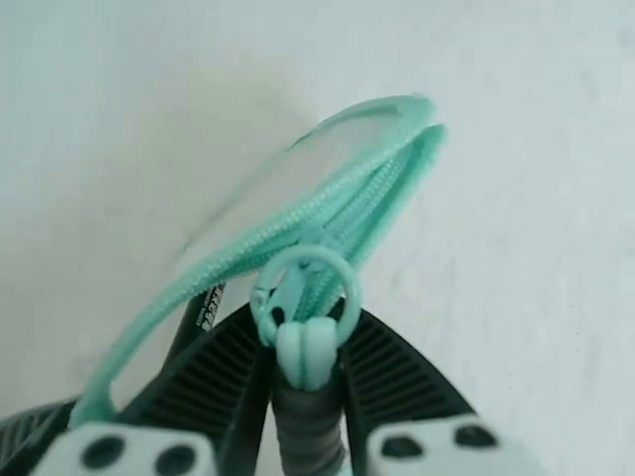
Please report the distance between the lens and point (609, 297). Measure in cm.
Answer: I'd estimate 29.0 cm.
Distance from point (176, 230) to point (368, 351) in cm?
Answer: 24.7 cm or so.
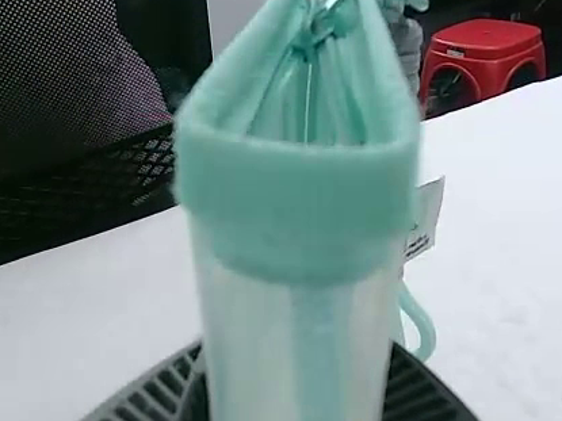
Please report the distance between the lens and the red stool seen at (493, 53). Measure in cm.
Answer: I'd estimate 183.6 cm.
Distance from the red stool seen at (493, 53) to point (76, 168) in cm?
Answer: 148.6 cm or so.
